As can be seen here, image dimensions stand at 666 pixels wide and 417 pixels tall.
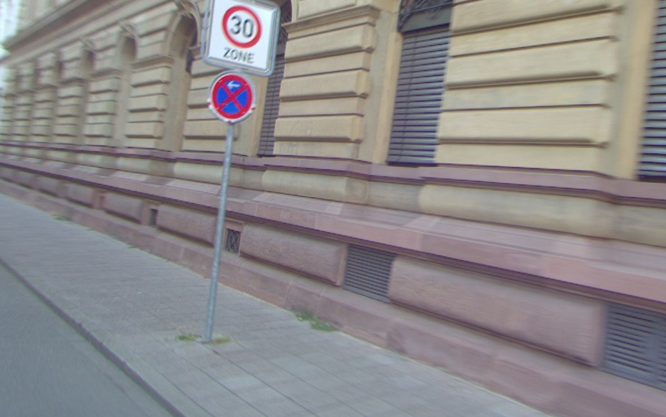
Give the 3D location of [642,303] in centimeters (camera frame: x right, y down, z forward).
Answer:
(220, 66, 400)

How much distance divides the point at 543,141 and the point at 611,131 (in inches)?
23.7

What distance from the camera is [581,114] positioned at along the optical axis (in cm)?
464

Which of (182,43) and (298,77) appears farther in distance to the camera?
(182,43)

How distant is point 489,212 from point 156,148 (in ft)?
28.9

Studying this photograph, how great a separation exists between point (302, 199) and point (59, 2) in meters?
17.7

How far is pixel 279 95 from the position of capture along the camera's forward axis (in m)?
9.68

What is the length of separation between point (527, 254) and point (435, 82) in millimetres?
2755

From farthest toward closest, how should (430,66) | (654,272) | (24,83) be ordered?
(24,83)
(430,66)
(654,272)

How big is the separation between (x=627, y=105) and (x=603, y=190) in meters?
0.81

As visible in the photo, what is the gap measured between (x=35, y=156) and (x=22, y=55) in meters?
5.88

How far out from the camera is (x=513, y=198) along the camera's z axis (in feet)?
16.8

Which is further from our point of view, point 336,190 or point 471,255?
point 336,190

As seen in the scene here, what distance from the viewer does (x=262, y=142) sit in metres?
9.91

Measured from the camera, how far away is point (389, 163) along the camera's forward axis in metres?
7.37

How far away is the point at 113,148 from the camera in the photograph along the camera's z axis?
15197 millimetres

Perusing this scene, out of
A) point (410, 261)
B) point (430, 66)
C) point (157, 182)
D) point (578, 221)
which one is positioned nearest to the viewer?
point (578, 221)

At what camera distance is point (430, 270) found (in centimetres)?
565

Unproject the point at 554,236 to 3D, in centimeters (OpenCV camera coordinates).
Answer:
(182, 23, 471)

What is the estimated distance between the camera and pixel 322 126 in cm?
766

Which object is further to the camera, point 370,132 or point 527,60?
point 370,132

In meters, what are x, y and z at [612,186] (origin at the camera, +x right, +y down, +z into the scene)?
(2.25, -0.17, 4.53)

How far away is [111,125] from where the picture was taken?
1517 centimetres
